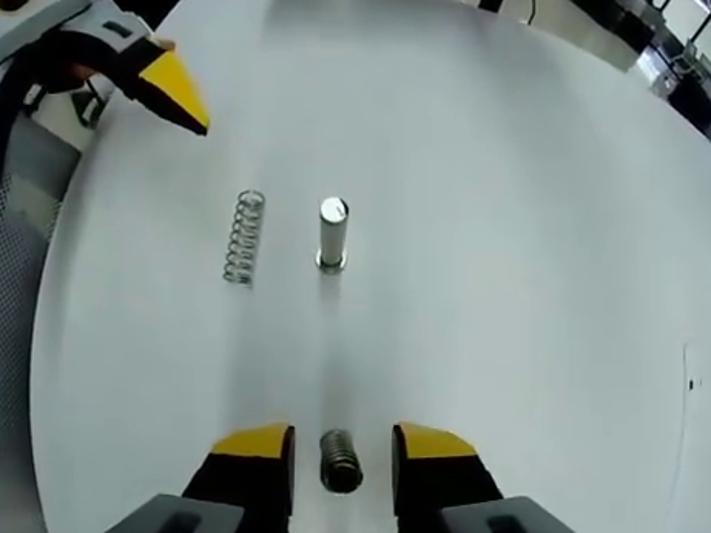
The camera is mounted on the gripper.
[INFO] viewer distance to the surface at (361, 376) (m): 0.162
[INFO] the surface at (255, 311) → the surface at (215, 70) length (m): 0.219
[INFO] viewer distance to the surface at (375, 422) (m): 0.155
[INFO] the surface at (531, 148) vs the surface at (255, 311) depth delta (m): 0.065
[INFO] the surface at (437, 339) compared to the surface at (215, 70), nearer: surface at (437, 339)
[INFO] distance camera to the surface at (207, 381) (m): 0.152
